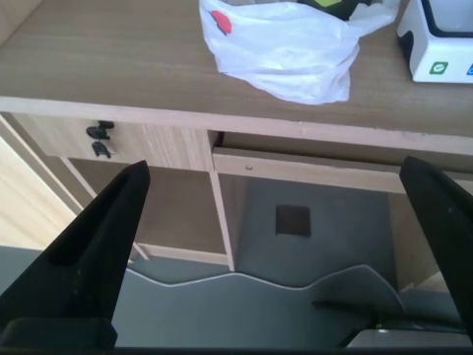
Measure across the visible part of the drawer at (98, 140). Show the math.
Actual span ≈ 29.4 cm
Endpoints: (29, 134), (210, 151)
Span in the image = sqrt((210 - 29)^2 + (151 - 134)^2) = 182 px
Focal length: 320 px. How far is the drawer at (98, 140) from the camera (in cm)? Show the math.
Depth = focal length * actual span / span in the image = 320 * 29.4 / 182 = 51.7 cm
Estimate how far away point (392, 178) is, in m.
0.48
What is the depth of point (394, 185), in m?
0.50
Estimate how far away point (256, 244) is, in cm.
104.5
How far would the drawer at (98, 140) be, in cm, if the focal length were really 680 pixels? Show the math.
Depth = focal length * actual span / span in the image = 680 * 29.4 / 182 = 109.8 cm
